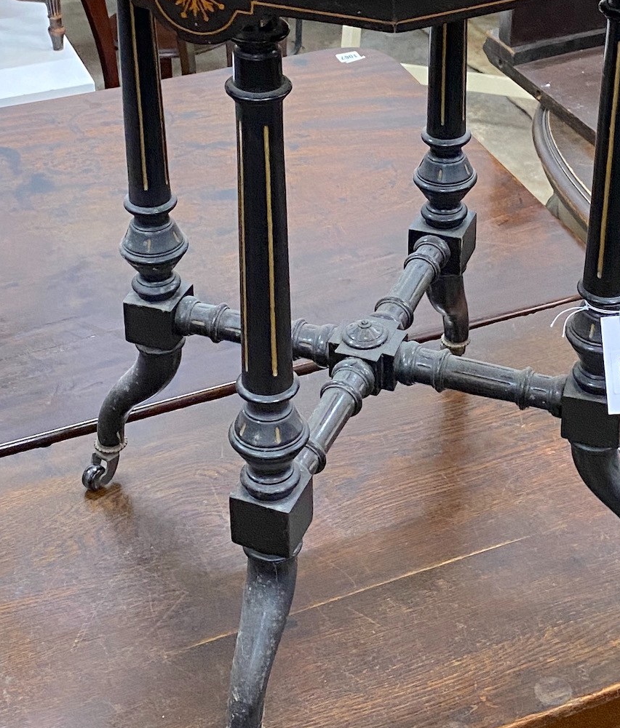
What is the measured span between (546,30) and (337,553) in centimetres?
119

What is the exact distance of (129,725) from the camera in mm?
1197

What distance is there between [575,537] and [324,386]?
1.03ft

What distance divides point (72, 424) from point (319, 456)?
43 centimetres

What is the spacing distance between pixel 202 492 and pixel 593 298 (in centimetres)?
49

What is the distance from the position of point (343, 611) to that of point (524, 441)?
0.32 meters

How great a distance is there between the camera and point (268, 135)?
994 millimetres

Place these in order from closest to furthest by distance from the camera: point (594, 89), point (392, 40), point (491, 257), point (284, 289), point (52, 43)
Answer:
1. point (284, 289)
2. point (491, 257)
3. point (594, 89)
4. point (52, 43)
5. point (392, 40)

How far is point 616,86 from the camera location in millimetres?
1078

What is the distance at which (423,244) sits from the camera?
1.46m

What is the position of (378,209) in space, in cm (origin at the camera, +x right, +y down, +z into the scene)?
(9, -21, 185)

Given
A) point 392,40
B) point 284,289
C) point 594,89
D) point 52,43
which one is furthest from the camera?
point 392,40

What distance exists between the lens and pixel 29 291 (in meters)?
1.71

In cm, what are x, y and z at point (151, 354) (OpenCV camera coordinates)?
(-16, -1, 137)

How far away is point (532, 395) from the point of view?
123cm

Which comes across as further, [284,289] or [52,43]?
[52,43]

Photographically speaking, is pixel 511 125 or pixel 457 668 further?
pixel 511 125

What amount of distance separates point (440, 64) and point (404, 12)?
1.83 ft

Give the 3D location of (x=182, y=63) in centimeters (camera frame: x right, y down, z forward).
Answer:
(-31, -73, 321)

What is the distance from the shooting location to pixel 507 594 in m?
1.31

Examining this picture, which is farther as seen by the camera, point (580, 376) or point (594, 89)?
point (594, 89)

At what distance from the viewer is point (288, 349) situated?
1.11 metres

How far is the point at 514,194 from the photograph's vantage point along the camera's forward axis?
190 cm
